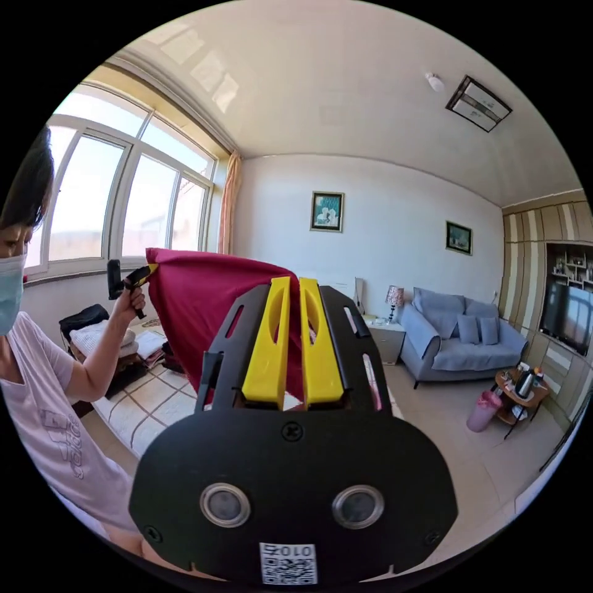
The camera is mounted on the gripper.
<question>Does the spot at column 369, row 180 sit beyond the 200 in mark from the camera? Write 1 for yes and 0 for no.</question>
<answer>0</answer>
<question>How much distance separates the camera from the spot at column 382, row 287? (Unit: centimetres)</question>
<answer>234.3 cm</answer>
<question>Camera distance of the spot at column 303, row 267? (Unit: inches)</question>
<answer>98.8 in</answer>
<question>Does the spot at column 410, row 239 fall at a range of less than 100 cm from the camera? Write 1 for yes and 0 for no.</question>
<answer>0</answer>
